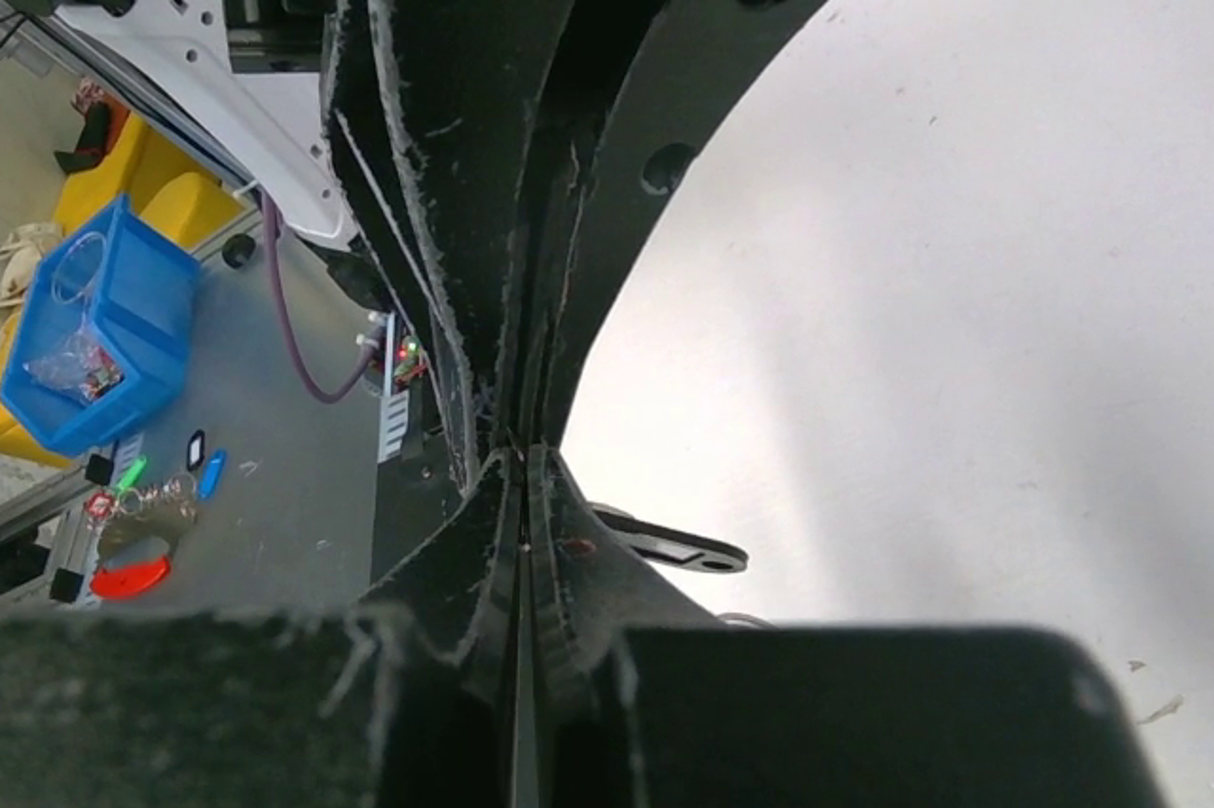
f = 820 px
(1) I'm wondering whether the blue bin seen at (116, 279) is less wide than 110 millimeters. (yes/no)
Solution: no
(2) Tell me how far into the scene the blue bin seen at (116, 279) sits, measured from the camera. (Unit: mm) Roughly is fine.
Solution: 822
